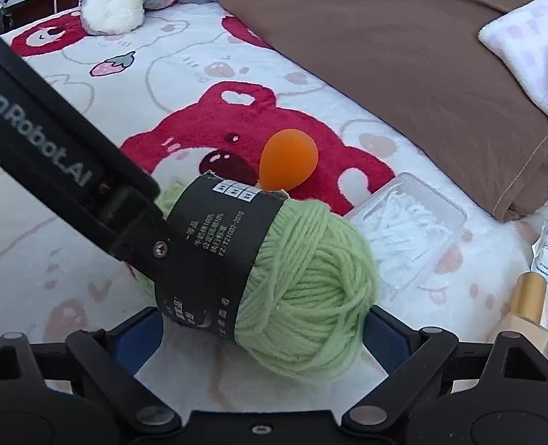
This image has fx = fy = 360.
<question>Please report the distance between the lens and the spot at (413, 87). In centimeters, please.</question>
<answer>29.5 centimeters</answer>
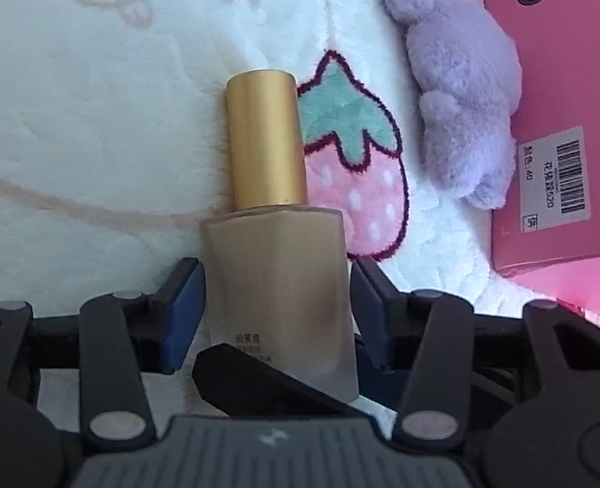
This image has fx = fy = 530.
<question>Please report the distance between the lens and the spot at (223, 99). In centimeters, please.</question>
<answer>17.1 centimeters</answer>
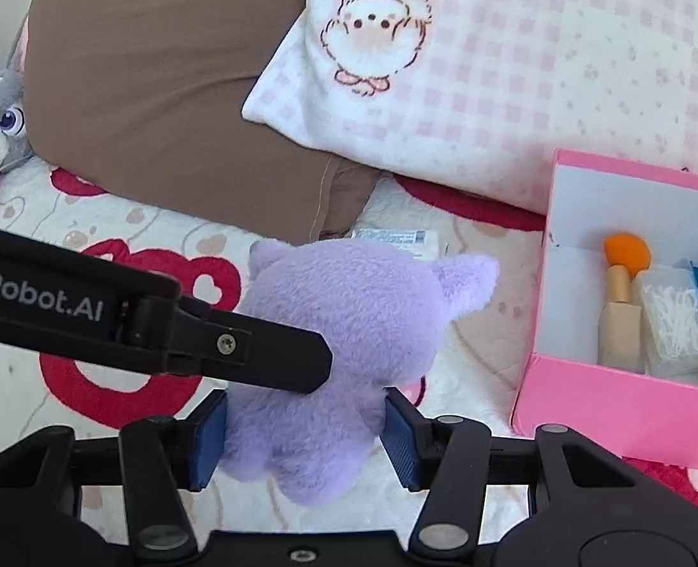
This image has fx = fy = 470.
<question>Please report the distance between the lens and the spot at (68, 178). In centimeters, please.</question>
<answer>65.7 centimeters</answer>
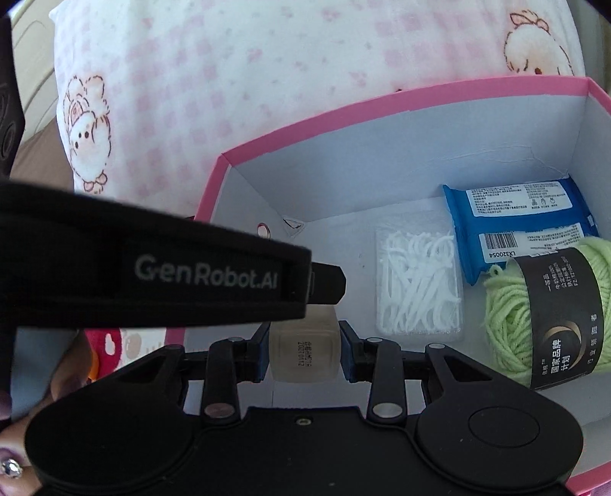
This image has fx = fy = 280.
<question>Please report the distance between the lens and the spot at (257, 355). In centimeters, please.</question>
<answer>9.6 centimeters</answer>
